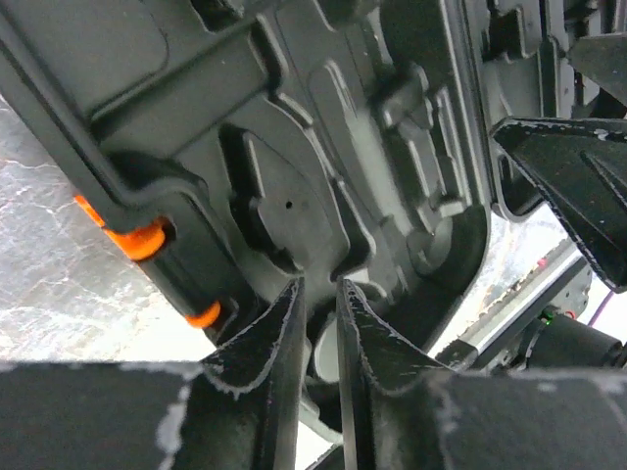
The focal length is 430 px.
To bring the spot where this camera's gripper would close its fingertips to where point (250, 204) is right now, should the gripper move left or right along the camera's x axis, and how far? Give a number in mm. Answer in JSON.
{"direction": "left", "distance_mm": 24}

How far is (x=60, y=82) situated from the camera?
0.11 meters

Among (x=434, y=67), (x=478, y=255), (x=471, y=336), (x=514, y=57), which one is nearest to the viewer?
(x=434, y=67)

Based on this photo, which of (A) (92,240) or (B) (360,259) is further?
(B) (360,259)

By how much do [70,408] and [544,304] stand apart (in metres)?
0.41

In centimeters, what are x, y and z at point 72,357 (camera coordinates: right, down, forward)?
(-8.6, 4.4, 15.3)

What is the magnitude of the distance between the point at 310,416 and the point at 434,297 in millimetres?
94

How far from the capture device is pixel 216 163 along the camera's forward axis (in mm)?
141

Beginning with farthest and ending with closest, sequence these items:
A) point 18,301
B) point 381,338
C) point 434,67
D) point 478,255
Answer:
1. point 478,255
2. point 434,67
3. point 18,301
4. point 381,338

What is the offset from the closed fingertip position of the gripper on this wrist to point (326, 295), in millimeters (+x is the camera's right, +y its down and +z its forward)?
(4, 7, 32)

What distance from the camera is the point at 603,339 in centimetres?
33.7

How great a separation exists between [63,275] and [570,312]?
17.43 inches

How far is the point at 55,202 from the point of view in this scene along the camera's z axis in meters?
0.13

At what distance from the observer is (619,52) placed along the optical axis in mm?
206

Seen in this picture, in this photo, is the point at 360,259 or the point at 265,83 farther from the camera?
the point at 360,259

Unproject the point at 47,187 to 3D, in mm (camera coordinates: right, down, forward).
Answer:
(-82, -15, 132)

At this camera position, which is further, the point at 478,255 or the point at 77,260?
the point at 478,255

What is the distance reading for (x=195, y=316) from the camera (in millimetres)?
130

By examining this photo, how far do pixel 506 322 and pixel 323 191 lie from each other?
0.26 metres

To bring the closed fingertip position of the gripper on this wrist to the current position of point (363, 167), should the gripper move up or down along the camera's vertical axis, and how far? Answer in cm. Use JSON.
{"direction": "up", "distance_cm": 4.8}

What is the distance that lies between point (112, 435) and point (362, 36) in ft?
0.55

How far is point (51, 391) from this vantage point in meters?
0.03

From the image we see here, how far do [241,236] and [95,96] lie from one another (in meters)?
0.06

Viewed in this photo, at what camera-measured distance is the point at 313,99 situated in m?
0.16

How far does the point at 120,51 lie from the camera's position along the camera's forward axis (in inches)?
4.58

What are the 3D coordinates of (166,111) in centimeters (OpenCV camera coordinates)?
(-4.4, -3.7, 12.7)

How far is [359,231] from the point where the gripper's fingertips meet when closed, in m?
0.04
